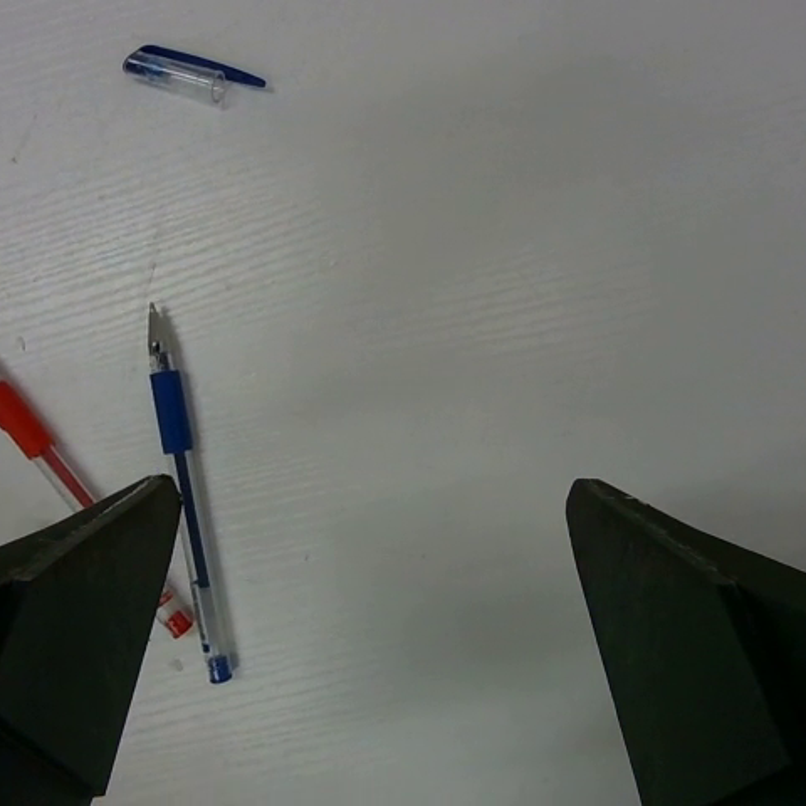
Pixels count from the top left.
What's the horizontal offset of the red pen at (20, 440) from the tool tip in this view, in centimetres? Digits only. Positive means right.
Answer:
-12.5
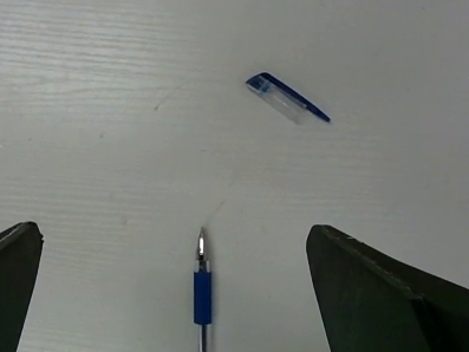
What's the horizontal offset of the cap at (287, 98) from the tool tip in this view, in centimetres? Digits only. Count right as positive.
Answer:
6.5
